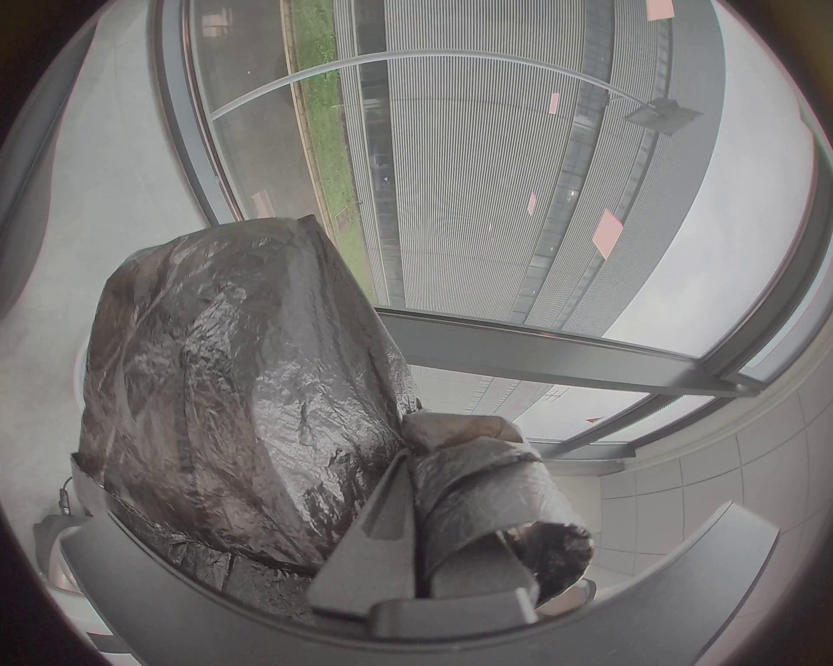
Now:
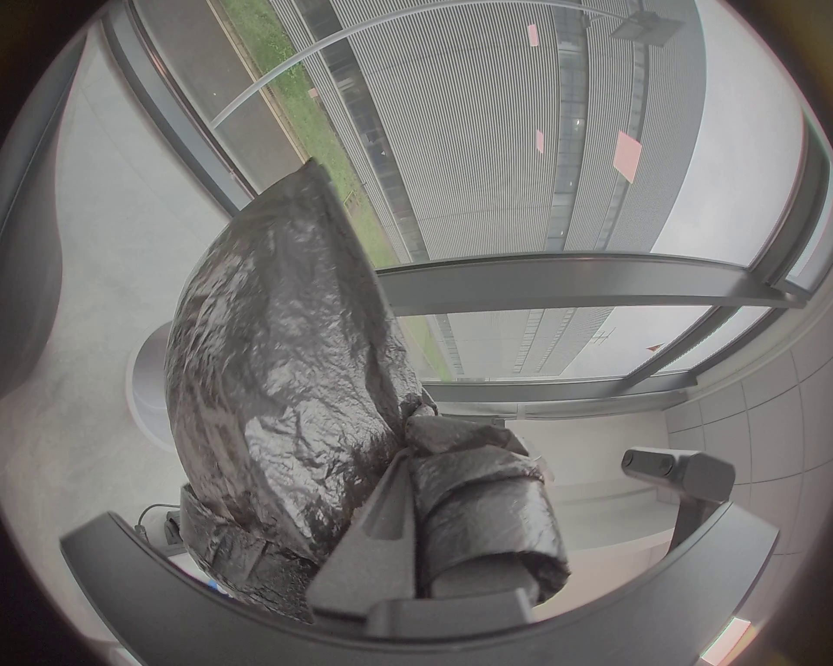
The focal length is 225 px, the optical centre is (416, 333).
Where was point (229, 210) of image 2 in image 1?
[207, 214]
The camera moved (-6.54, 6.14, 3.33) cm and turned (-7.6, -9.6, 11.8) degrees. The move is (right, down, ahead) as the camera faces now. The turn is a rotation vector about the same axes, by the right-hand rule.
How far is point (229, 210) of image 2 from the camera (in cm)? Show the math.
In image 1: (207, 214)
Lens distortion: too large to triangulate
Depth ≈ 45.9 cm
